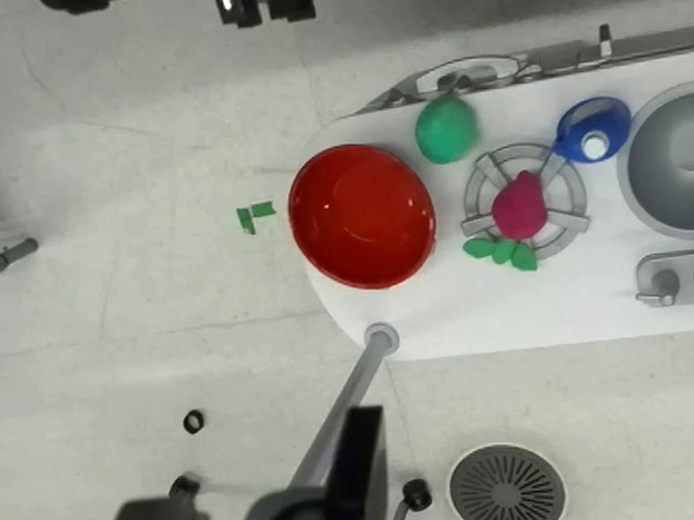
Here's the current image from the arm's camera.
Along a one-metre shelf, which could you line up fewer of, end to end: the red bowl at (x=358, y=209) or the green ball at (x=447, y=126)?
The red bowl
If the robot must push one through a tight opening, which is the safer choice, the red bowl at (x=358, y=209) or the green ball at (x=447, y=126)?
The green ball
